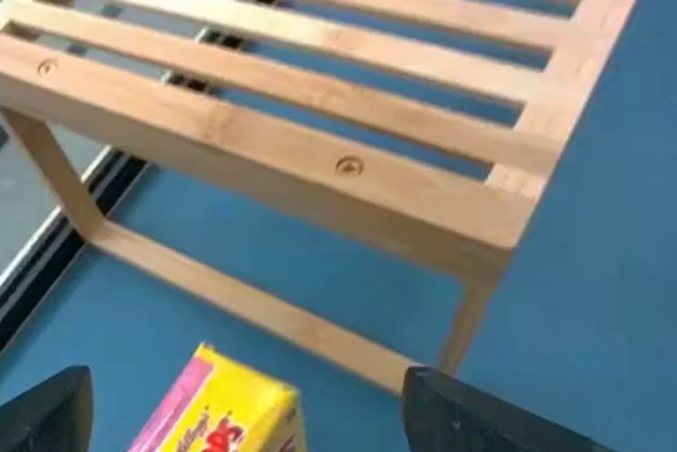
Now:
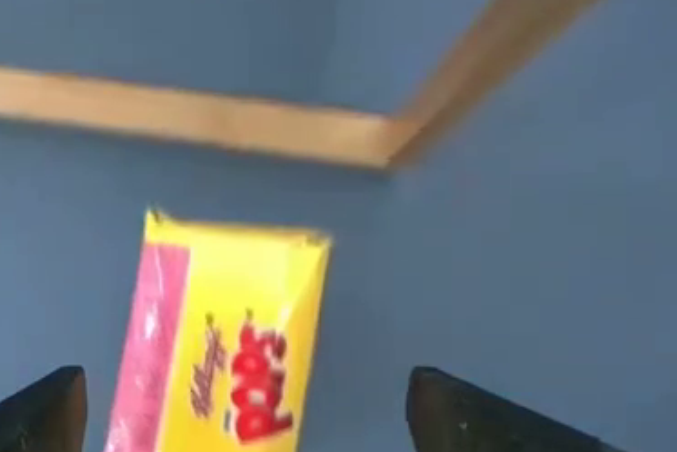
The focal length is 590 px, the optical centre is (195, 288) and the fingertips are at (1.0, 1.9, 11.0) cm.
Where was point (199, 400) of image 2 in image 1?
[181, 449]
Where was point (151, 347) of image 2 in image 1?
[169, 412]
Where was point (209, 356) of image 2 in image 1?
[197, 427]
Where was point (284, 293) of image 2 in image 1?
[257, 409]
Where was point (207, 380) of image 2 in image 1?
[191, 439]
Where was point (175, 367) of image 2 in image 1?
[176, 426]
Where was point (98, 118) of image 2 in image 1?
[227, 303]
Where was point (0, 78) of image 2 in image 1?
[177, 260]
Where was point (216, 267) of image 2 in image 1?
[224, 381]
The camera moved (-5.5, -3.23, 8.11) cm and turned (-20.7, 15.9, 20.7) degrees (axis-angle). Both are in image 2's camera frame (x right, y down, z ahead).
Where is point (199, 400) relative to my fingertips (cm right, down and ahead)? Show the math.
Same point in image 1: (181, 449)
Lens distortion: small
Corrected for the turn = (181, 449) rotated by (20.7, -15.9, -20.7) degrees = (38, 261)
Disparity in x = 38 - 199 = -161 px
Pixels from centre = 38 - 195 = -157 px
Depth = (focal length * move right - pixels from centre * move ahead) / disparity = (590 * (-5.5) - (-157) * 8.11) / (-161) = (-3245 - (-1273.27)) / (-161) = -1971.73 / (-161) = 12.2 cm
Right of the camera = (x - centre x) * depth / focal length = (199 - 195) * 12.2 / 590 = 0.1 cm
Down from the camera = (y - centre y) * depth / focal length = (400 - 288) * 12.2 / 590 = 2.3 cm
From the fingertips = (right, down, depth) - fingertips = (0.1, 2.3, 12.2) - (1.0, 1.9, 11.0) = (-0.9, 0.4, 1.2) cm
Between the fingers? maybe
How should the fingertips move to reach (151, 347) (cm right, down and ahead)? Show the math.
Same point in image 1: (169, 412)
Lens distortion: small
Corrected for the turn = (169, 412) rotated by (20.7, -15.9, -20.7) degrees = (11, 232)
Disparity in x = 11 - 151 = -140 px
Pixels from centre = 11 - 195 = -184 px
Depth = (focal length * move right - pixels from centre * move ahead) / disparity = (590 * (-5.5) - (-184) * 8.11) / (-140) = (-3245 - (-1492.24)) / (-140) = -1752.76 / (-140) = 12.5 cm
Right of the camera = (x - centre x) * depth / focal length = (151 - 195) * 12.5 / 590 = -0.9 cm
Down from the camera = (y - centre y) * depth / focal length = (347 - 288) * 12.5 / 590 = 1.2 cm
From the fingertips = (right, down, depth) - fingertips = (-0.9, 1.2, 12.5) - (1.0, 1.9, 11.0) = (-1.9, -0.7, 1.5) cm
Between the fingers? no
